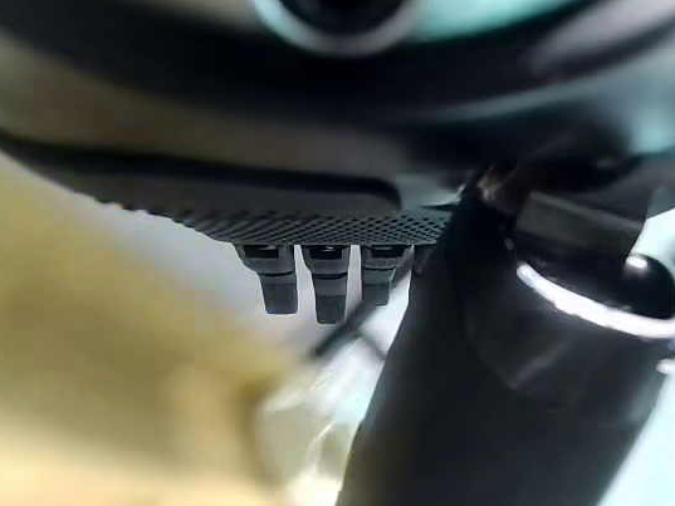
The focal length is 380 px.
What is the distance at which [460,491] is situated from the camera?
0.202 feet

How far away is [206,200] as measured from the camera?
0.224 ft

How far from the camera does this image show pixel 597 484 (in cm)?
5.7

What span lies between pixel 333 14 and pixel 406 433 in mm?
65

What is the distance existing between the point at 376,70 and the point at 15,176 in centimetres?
38.0

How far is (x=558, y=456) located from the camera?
0.179ft

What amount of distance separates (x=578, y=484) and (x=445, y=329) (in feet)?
0.110

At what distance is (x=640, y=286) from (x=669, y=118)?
1.03 inches

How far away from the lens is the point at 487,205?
6.1 centimetres

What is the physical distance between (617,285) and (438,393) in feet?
0.114

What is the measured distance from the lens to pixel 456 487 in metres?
0.062

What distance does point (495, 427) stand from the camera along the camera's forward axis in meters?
0.056

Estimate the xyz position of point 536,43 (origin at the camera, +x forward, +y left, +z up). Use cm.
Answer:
(4.7, -2.4, 2.5)

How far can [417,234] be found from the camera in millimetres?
83

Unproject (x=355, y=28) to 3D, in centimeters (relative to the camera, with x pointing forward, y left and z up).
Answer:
(4.7, -0.2, 2.6)

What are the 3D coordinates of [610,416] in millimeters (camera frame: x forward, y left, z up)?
(51, -40, -24)

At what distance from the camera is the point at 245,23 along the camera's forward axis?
0.155ft

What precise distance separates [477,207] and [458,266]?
0.010 meters
